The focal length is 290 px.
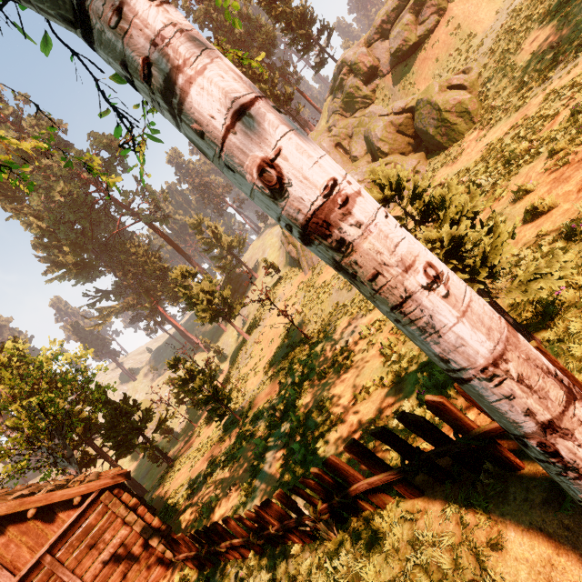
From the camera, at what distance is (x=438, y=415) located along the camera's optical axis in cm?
345

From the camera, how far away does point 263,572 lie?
20.9ft

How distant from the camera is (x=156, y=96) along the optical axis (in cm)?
179

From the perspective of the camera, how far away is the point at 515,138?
11734 millimetres

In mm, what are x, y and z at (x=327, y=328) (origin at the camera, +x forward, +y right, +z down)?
(16516, 2090, 2142)

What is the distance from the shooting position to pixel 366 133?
22469mm

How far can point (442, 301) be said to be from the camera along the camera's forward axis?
1.79m

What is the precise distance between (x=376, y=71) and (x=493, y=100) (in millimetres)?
14793

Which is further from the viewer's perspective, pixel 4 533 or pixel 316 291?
pixel 316 291

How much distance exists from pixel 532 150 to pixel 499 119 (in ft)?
23.2

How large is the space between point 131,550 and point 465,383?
1338 cm

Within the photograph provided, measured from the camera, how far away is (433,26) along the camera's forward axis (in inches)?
906

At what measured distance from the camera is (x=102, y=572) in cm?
950

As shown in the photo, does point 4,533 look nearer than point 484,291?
No

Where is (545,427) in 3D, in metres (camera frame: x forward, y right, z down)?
(1.92, 1.68, 0.90)

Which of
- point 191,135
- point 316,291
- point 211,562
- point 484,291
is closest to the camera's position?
point 191,135

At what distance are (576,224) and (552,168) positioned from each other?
11.1ft

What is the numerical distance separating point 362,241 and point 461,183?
46.5 feet

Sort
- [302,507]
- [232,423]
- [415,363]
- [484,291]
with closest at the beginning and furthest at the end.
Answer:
[484,291], [302,507], [415,363], [232,423]

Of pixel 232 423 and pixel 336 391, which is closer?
pixel 336 391

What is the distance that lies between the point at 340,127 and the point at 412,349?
28.3 meters

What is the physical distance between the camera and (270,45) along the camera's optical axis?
5122 cm

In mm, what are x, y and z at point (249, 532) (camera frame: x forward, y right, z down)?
(8070, -1147, 6696)
